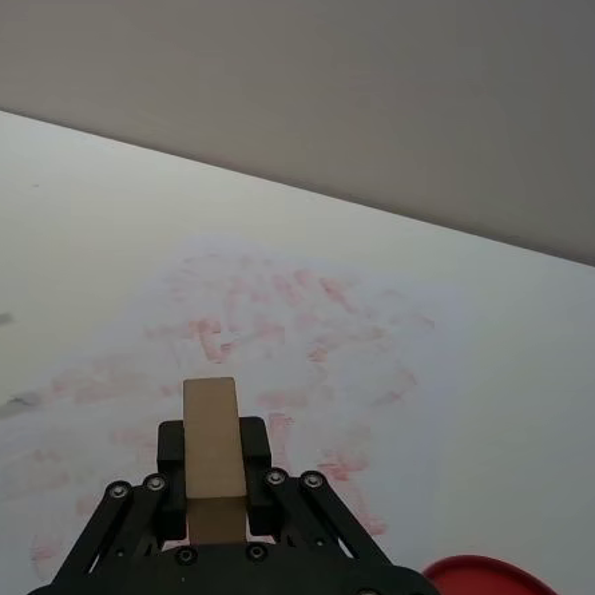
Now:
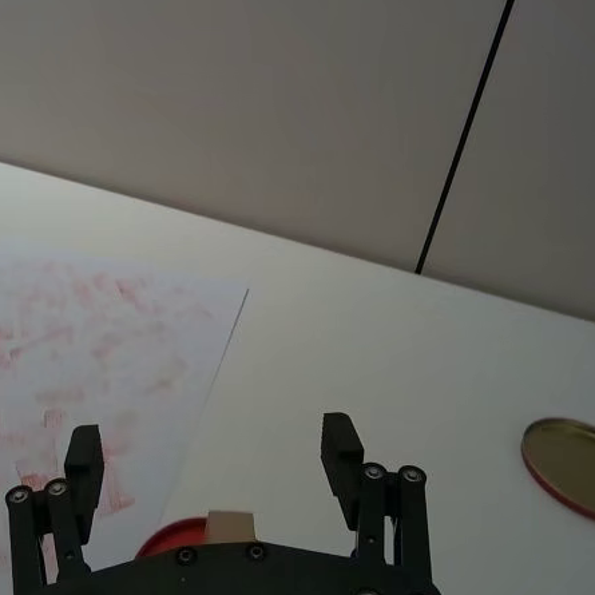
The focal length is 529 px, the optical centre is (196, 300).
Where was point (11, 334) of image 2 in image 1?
[219, 329]
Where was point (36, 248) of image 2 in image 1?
[230, 241]
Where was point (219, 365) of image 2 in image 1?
[455, 380]
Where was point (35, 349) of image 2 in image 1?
[247, 346]
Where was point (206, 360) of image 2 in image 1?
[437, 372]
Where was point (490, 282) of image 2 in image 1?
out of view
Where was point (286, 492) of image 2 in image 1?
[571, 541]
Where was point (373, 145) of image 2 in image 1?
out of view
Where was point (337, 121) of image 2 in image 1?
out of view
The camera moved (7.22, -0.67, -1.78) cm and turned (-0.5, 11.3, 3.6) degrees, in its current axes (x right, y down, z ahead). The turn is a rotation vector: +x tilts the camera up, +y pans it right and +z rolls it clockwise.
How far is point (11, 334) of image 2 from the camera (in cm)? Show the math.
Match in image 1: (219, 329)
Lens distortion: small
Corrected for the turn = (219, 329) rotated by (0.5, -11.3, -3.6) degrees = (116, 326)
Shift in x = 116 - 11 = 105 px
Pixels from centre = 116 - 196 = -80 px
Depth = (focal length × move right - pixels from centre × move ahead) / shift = (529 × 7.22 - (-80) × (-1.78)) / 105 = (3819.38 - 142.4) / 105 = 3676.98 / 105 = 35.0 cm
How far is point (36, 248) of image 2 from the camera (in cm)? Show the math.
Match in image 1: (230, 241)
Lens distortion: small
Corrected for the turn = (230, 241) rotated by (0.5, -11.3, -3.6) degrees = (121, 237)
Shift in x = 121 - 36 = 85 px
Pixels from centre = 121 - 196 = -75 px
Depth = (focal length × move right - pixels from centre × move ahead) / shift = (529 × 7.22 - (-75) × (-1.78)) / 85 = (3819.38 - 133.5) / 85 = 3685.88 / 85 = 43.4 cm
